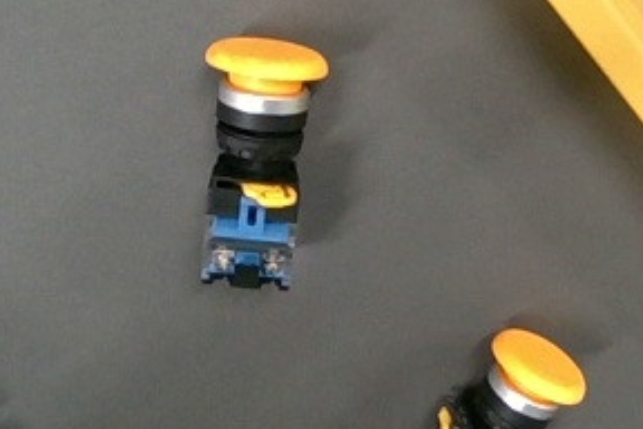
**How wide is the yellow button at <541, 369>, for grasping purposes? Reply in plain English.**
About 1.4 in across.

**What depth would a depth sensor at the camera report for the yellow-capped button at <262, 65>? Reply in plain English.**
About 10.2 in from the camera.

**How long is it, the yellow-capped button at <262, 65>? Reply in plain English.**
About 1.5 in, I think.

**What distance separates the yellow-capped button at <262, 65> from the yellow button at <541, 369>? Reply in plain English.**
Around 5.9 in, point to point.

